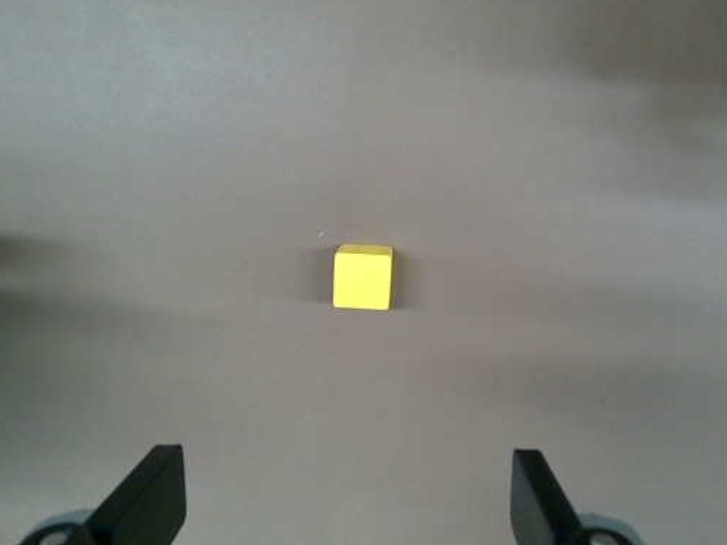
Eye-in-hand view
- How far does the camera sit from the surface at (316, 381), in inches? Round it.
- 22 inches.
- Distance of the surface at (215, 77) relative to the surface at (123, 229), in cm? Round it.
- 17 centimetres.
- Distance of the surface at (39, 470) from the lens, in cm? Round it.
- 62 centimetres.
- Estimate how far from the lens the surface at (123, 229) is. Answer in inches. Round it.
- 22 inches.
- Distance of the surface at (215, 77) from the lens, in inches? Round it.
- 20 inches.
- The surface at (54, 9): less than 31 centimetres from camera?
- No.
